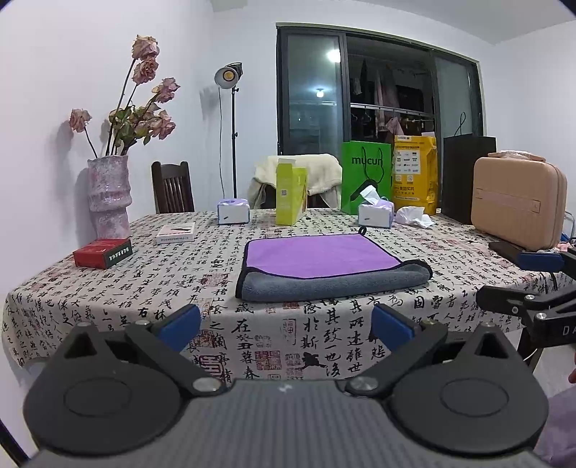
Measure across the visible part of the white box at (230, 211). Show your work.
Actual size ≈ 10.1 cm
Edges: (217, 212), (249, 210)
Apparent size = √((249 - 217)² + (212 - 210)²) = 32 px
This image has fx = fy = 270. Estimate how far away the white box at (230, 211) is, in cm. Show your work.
Depth = focal length · actual size / apparent size = 270 · 10.1 / 32 = 85.2 cm
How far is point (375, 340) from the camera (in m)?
0.35
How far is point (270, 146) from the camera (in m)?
2.25
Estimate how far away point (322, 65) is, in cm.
218.5
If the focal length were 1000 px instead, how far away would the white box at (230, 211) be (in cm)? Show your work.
Depth = focal length · actual size / apparent size = 1000 · 10.1 / 32 = 315.6 cm
